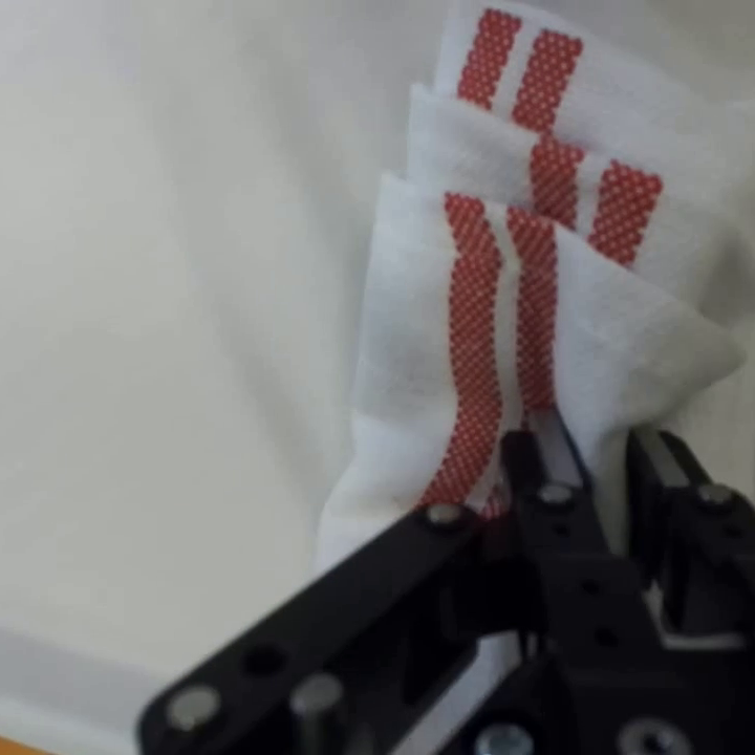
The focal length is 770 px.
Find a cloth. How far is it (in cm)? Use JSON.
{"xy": [400, 335], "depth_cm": 16.5}
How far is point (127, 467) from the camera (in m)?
0.222
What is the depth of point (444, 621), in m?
0.118
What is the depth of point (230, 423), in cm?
21.3
